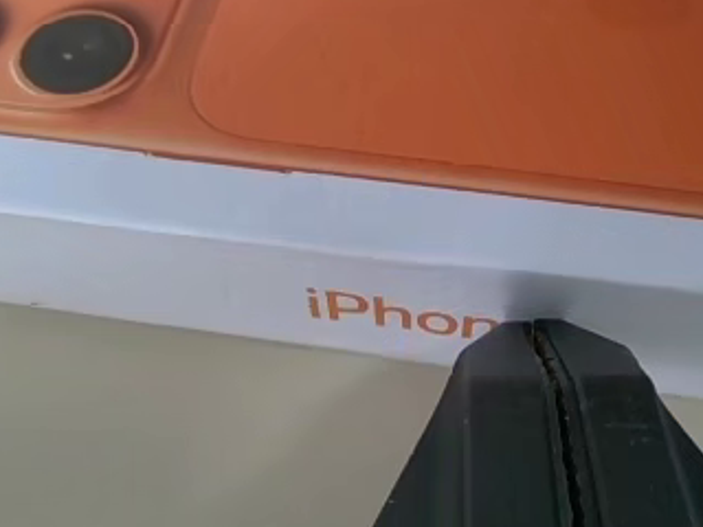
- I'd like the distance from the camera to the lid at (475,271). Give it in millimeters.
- Approximately 87 millimeters.
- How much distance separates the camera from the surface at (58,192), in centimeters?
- Roughly 9.5 centimeters from the viewpoint.
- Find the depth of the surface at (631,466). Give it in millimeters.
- Close to 64 millimeters.
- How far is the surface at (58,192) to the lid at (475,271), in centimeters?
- Roughly 4.5 centimeters.
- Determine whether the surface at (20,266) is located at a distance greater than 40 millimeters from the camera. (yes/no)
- yes
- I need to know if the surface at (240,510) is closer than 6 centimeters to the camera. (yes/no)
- no
